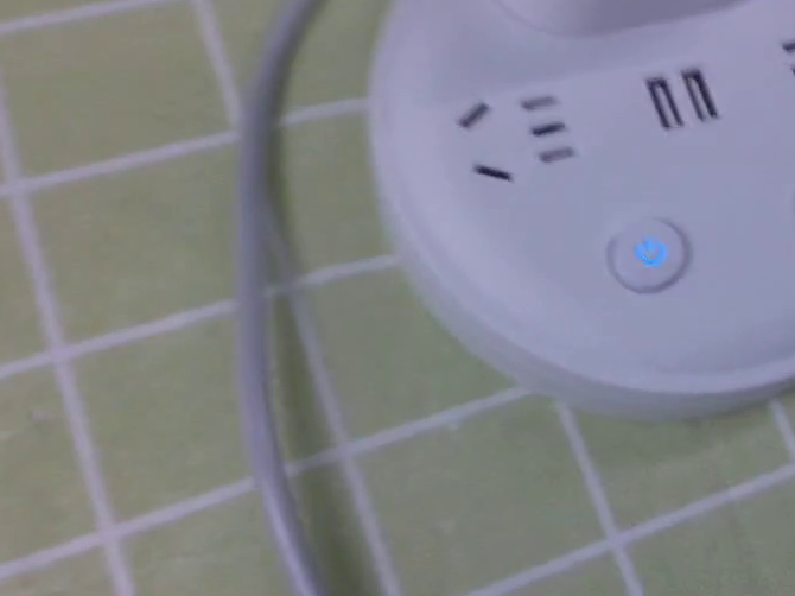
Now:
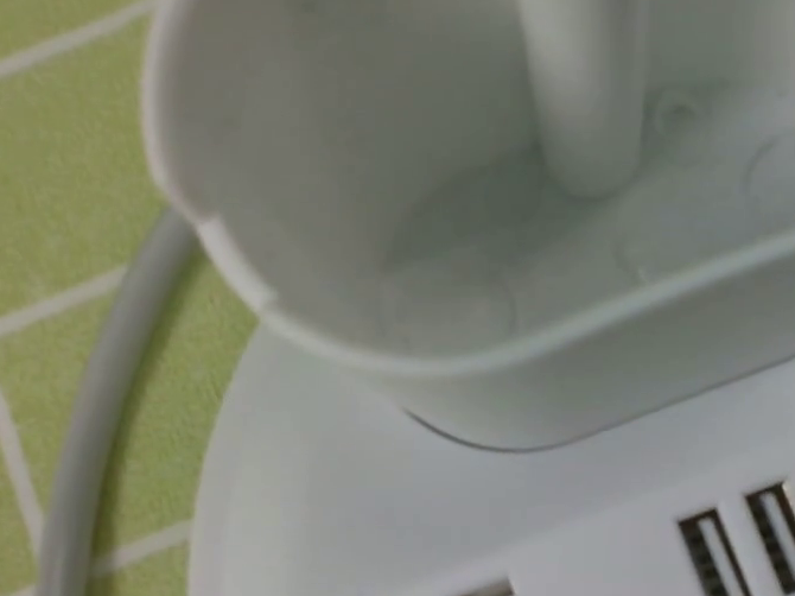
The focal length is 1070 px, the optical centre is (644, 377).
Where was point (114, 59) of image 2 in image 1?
out of view
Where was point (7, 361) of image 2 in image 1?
[219, 6]
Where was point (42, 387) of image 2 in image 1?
[239, 22]
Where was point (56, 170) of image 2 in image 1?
out of view
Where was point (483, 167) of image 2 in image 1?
out of view
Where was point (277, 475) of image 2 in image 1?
[426, 32]
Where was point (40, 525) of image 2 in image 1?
[236, 100]
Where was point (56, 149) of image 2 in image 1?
out of view
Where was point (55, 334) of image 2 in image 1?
out of view
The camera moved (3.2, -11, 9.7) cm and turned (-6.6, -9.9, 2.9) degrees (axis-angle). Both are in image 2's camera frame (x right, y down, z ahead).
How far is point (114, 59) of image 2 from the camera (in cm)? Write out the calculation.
Same point in image 1: out of view, so can't triangulate
Depth ≈ 16.5 cm
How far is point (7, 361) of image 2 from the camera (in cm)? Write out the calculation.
Same point in image 1: (219, 6)
Lens distortion: small
Corrected for the turn = (219, 6) rotated by (6.6, 9.9, -2.9) degrees = (386, -96)
Shift in y = -96 - 361 = -457 px
Pixels from centre = -96 - 377 = -473 px
Depth = (focal length × move down - pixels from centre × move ahead) / shift = (1070 × (-11) - (-473) × 9.7) / (-457) = (-11770 - (-4588.1)) / (-457) = -7181.9 / (-457) = 15.7 cm
